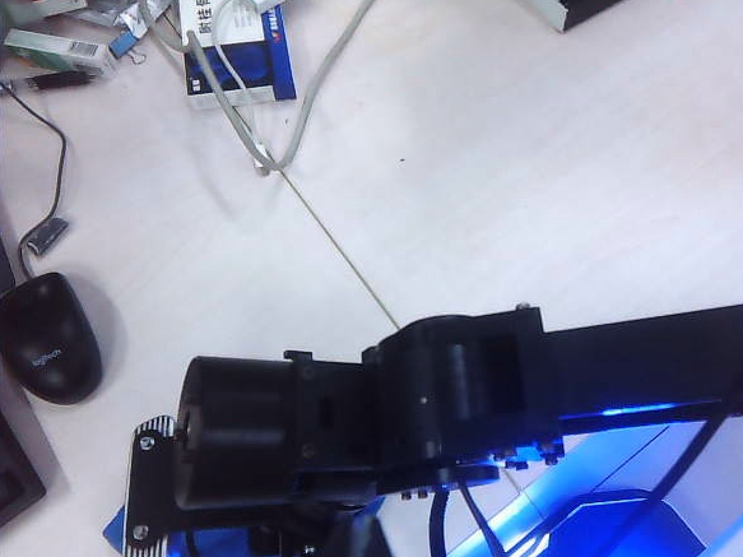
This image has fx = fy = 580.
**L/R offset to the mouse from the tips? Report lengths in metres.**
left by 0.268

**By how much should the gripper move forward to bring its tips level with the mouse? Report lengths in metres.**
0.297

